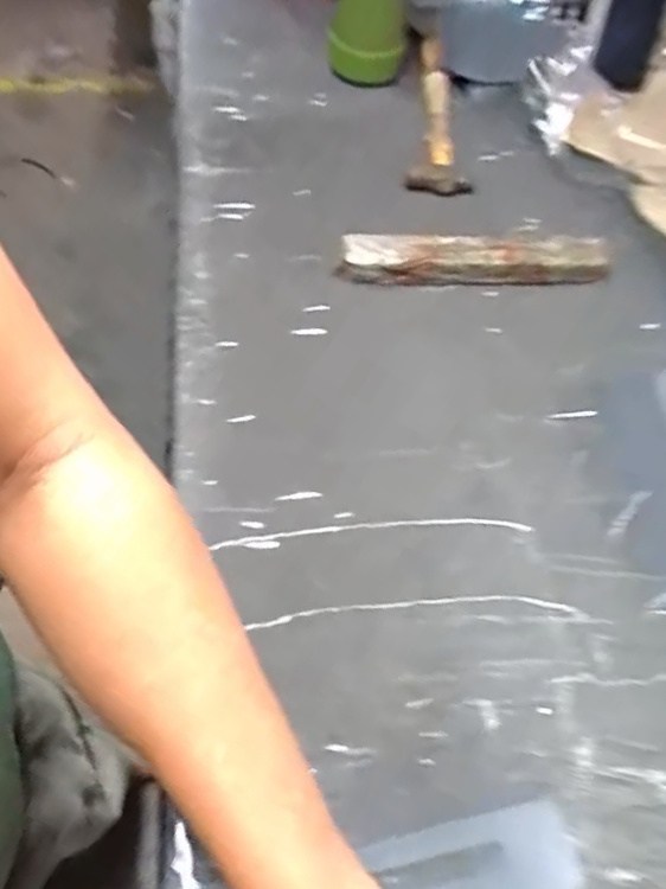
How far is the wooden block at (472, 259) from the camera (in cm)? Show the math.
Edge pixels: (339, 259), (610, 259)
Actual span: about 26.7 cm
Span in pixels = 610 - 339 = 271 px
Focal length: about 710 px
Depth = focal length * actual span / span in pixels = 710 * 26.7 / 271 = 70.0 cm
